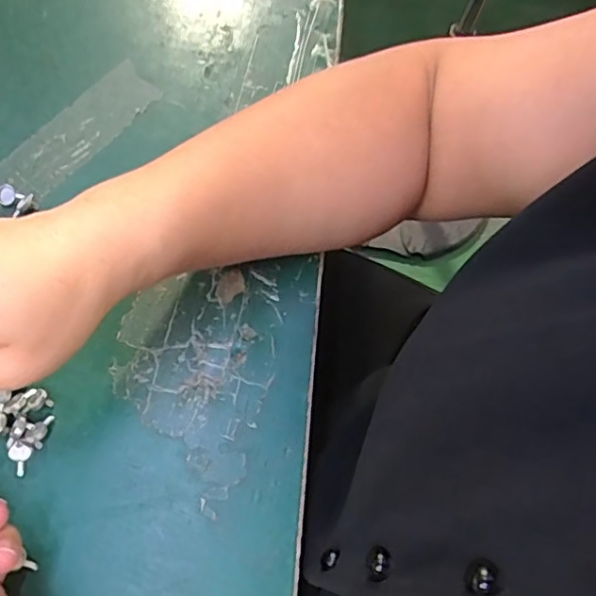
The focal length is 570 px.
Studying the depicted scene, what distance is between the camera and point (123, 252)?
0.218 m

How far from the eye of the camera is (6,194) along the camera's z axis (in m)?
0.312

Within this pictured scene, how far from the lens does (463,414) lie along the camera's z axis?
232 mm

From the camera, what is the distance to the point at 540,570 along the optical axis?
0.186 m

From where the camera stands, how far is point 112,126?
0.348 meters

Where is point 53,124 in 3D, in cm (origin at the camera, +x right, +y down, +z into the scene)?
(-16.0, -11.4, 34.3)

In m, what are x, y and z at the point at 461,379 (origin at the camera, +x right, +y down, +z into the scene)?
(0.063, 0.032, 0.240)

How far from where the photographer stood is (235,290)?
1.014 feet

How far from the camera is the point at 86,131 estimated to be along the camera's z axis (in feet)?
1.126

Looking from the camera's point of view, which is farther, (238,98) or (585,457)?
(238,98)

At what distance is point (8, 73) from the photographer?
1.174 ft

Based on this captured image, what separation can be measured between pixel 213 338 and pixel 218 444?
0.055 m

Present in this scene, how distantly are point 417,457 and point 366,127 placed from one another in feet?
0.510

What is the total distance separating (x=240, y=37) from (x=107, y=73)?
97 millimetres

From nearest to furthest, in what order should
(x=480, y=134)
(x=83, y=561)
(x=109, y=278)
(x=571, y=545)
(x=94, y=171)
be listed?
(x=571, y=545)
(x=109, y=278)
(x=83, y=561)
(x=480, y=134)
(x=94, y=171)

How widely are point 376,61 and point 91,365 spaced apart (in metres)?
0.221

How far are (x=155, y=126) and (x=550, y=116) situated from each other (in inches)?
8.82

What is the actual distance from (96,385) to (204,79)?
21.9 centimetres

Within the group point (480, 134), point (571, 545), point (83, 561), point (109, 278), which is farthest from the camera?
point (480, 134)

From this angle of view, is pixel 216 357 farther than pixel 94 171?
No

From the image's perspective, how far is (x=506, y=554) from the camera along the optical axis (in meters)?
0.196

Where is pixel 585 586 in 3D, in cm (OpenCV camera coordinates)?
(7.8, 8.0, 17.6)

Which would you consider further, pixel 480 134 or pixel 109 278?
pixel 480 134
